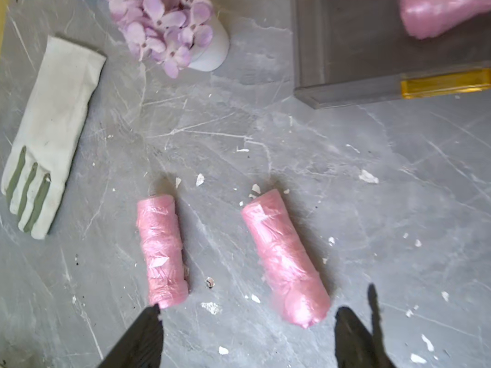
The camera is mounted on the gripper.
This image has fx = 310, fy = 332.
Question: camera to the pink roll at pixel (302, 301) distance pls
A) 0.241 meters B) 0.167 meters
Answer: A)

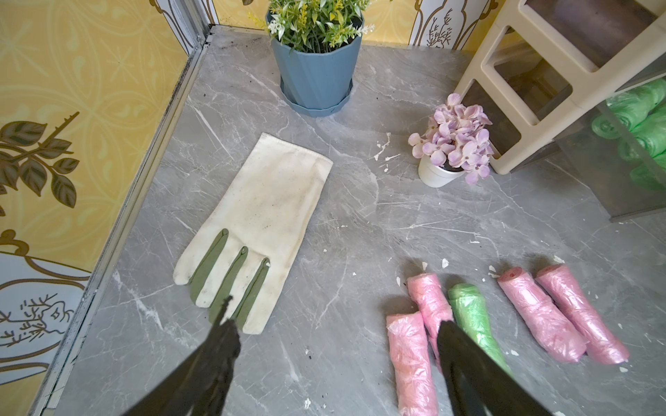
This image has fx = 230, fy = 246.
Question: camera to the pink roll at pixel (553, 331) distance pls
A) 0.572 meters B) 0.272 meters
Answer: B)

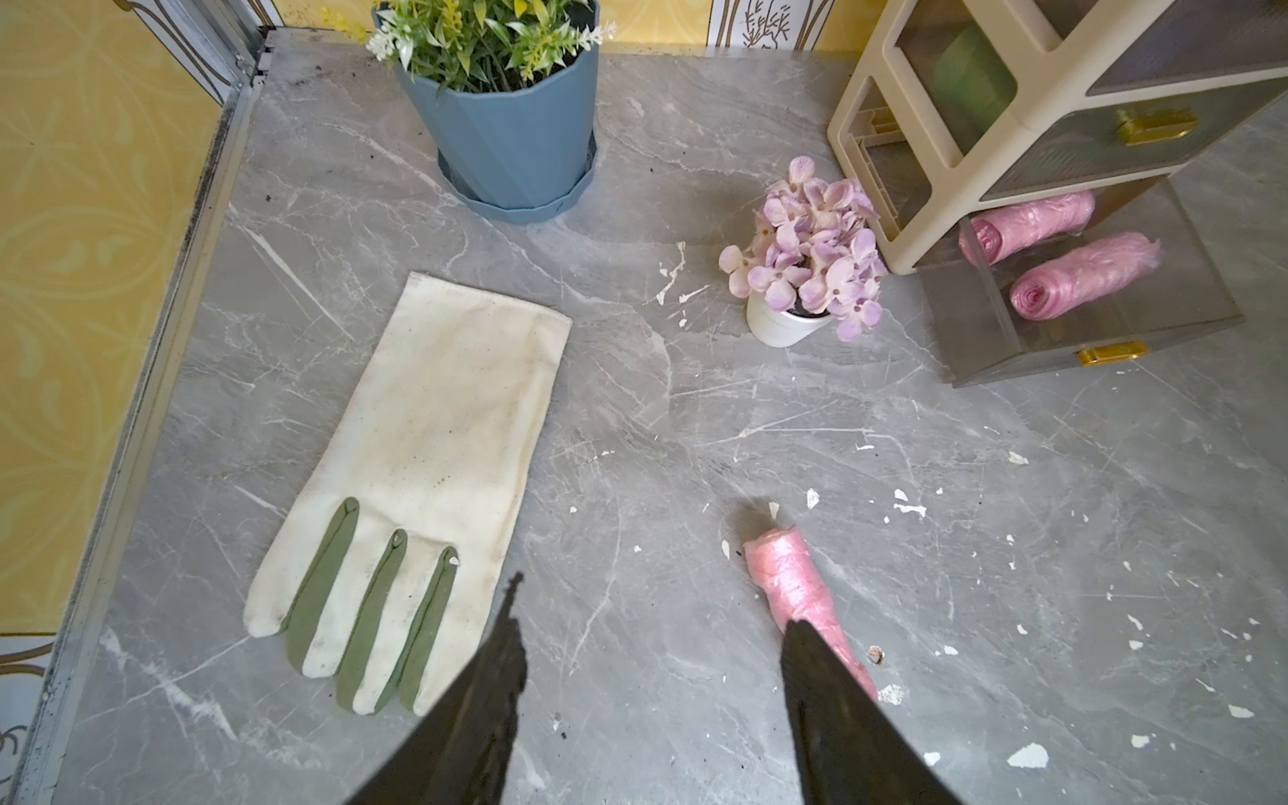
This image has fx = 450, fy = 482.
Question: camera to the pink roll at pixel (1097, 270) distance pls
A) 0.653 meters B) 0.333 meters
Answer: B)

